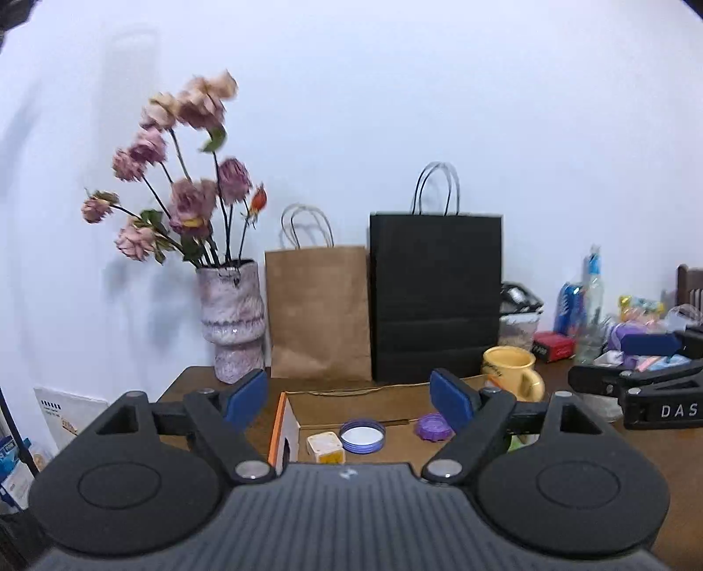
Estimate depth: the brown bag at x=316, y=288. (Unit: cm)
About 63.4 cm from the camera.
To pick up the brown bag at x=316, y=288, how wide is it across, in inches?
I'd put it at 8.0 in.
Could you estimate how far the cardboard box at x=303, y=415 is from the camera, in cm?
That's 46.9 cm.
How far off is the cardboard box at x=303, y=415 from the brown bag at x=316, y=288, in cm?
The distance is about 25.5 cm.
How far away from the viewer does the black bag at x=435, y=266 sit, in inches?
It's 23.0 in away.
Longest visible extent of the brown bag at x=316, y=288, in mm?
Somewhere around 348 mm.
